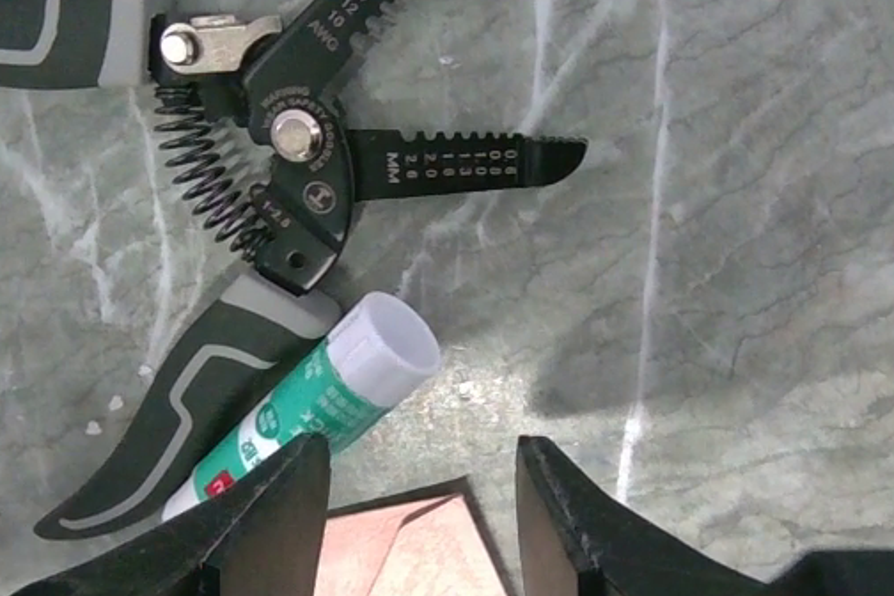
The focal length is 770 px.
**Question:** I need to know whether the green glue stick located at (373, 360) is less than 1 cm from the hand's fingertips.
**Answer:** no

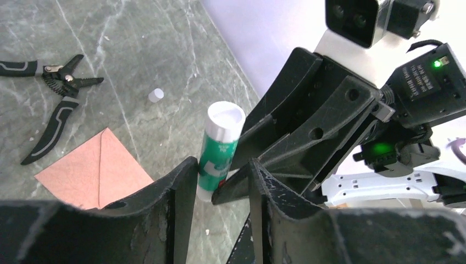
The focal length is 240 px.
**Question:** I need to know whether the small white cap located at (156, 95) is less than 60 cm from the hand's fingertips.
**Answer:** yes

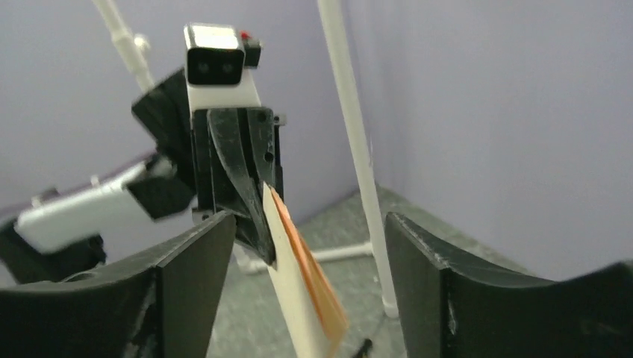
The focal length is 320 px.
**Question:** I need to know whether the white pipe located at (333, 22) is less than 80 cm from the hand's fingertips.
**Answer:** yes

